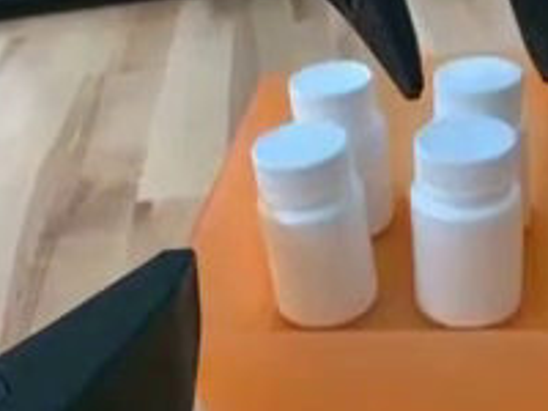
When you look at this photo, can you tell me which of the two, the point at column 130, row 69 or the point at column 20, row 31, is positioned farther away from the camera that took it?
That's the point at column 20, row 31.
Of the point at column 300, row 204 and the point at column 12, row 163, which lies nearer to the camera?
It's the point at column 300, row 204.
What depth does the camera see the point at column 86, row 327 at in millimetres?
The camera is 85 mm from the point at column 86, row 327.
What's the range from the camera to the point at column 217, row 72 in millimetres?
Roughly 564 mm from the viewpoint.
please estimate depth for the point at column 78, row 56
[millimetres]
Roughly 622 mm.
